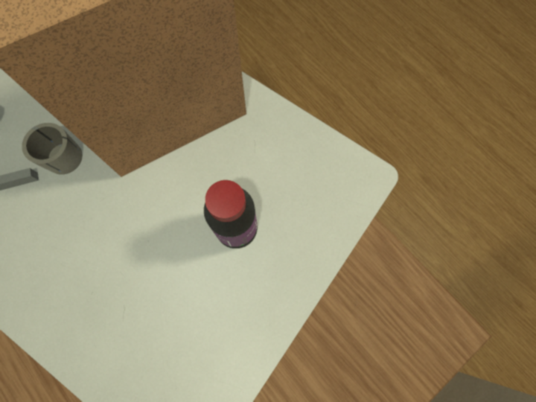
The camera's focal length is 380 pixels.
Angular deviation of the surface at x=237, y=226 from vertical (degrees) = 22°
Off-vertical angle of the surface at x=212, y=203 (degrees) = 90°
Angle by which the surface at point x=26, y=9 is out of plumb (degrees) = 90°
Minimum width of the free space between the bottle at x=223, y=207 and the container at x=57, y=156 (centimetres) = 15.9 cm
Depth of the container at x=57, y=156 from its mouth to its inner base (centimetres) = 3.5 cm
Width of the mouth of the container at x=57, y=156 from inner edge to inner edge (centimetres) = 3.5 cm
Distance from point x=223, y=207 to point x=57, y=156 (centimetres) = 19.7 cm
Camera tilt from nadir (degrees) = 16°
